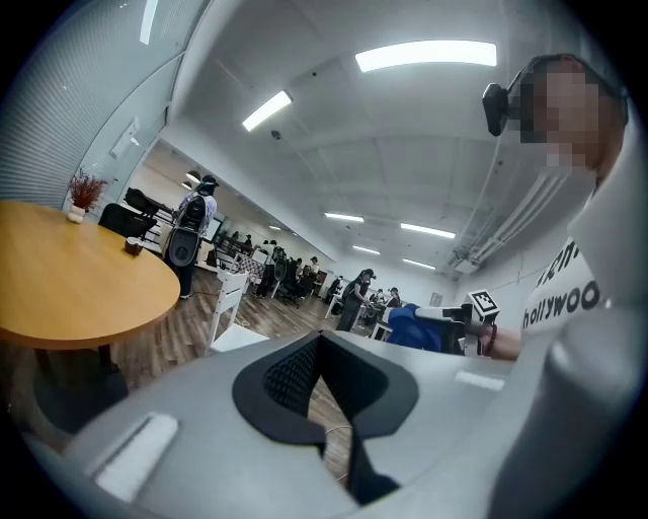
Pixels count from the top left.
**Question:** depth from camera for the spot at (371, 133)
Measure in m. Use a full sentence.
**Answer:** The distance between the lens and the spot at (371, 133) is 2.309 meters.

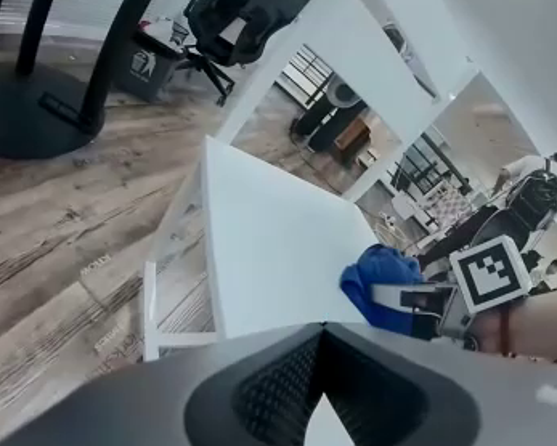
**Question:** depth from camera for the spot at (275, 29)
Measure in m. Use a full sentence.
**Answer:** The distance between the lens and the spot at (275, 29) is 1.182 meters.

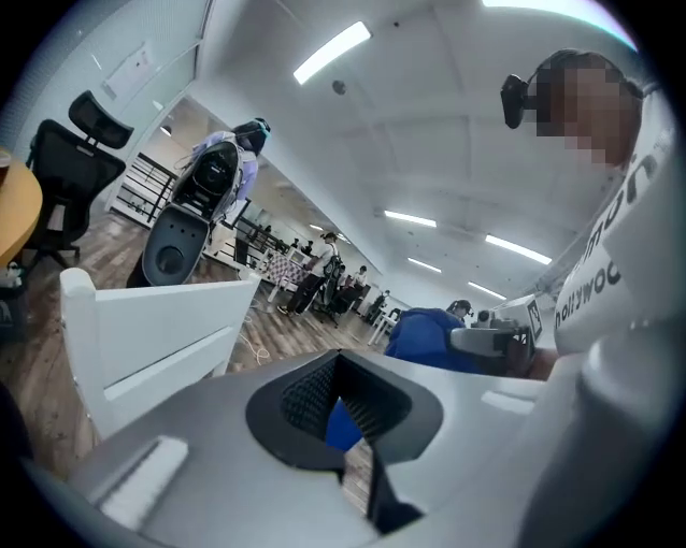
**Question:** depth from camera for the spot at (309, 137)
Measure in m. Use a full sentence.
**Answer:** The distance between the lens and the spot at (309, 137) is 2.669 meters.

